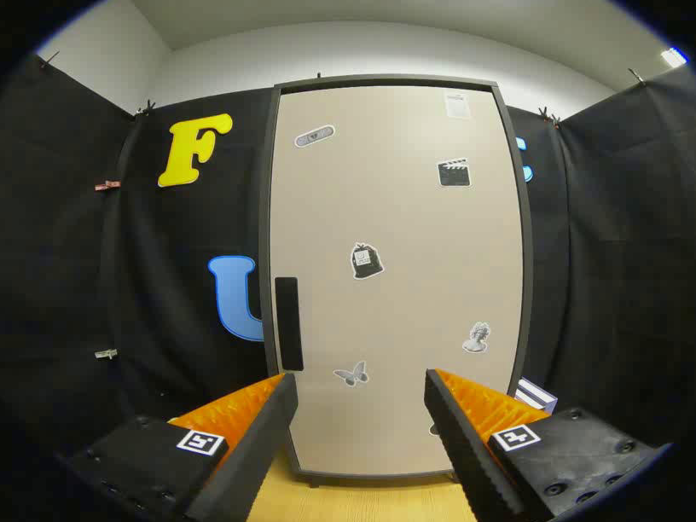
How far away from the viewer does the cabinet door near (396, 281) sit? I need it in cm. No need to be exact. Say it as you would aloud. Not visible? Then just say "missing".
Thirty-five centimetres.
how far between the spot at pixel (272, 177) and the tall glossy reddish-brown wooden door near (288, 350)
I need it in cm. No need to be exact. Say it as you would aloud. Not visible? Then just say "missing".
missing
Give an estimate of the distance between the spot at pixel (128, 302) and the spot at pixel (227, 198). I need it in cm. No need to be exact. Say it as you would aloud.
Fifty-six centimetres.
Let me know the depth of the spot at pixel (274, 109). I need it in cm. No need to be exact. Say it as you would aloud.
Thirty-seven centimetres.
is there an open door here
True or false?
False.
